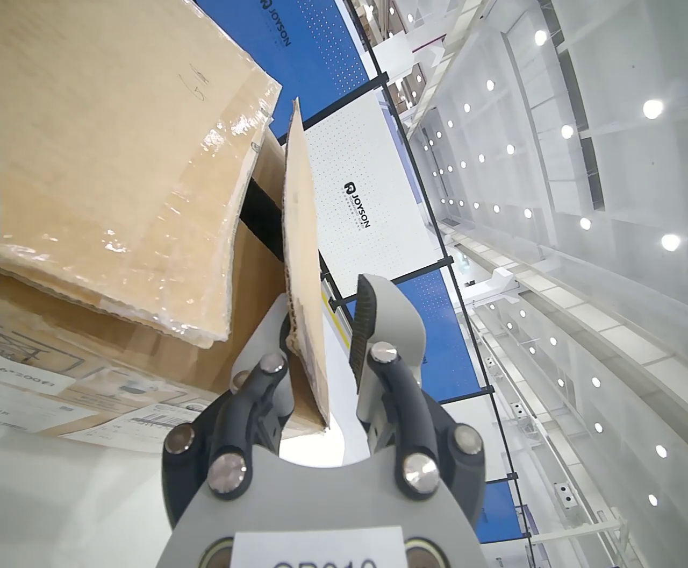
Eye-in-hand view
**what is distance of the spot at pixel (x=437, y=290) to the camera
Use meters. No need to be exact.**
The spot at pixel (x=437, y=290) sits about 2.34 meters away.

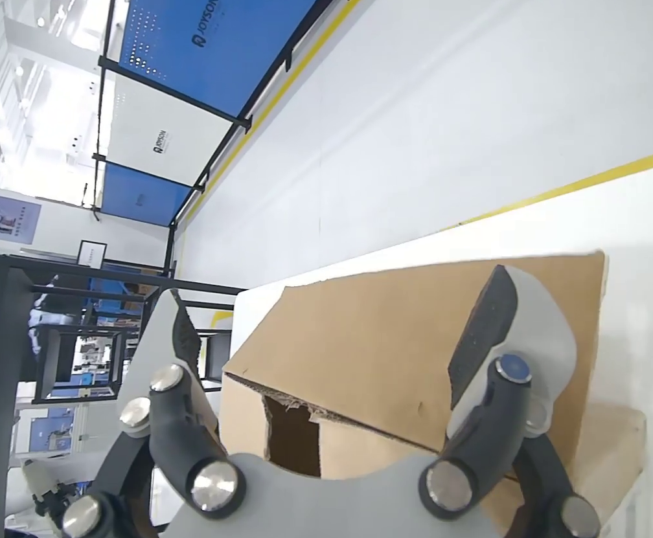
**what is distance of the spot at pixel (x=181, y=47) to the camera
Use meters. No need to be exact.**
The spot at pixel (x=181, y=47) sits about 2.14 meters away.

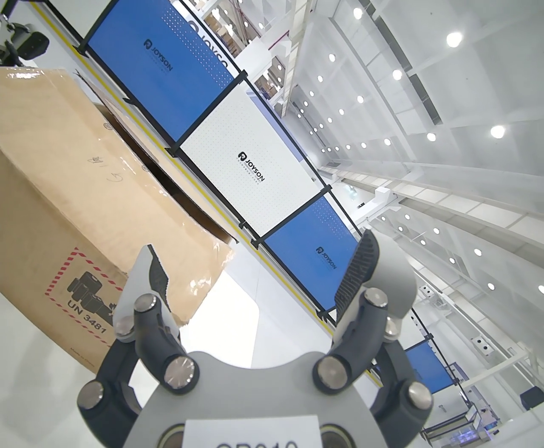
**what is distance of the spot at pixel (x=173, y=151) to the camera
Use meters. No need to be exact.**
The spot at pixel (x=173, y=151) sits about 2.34 meters away.

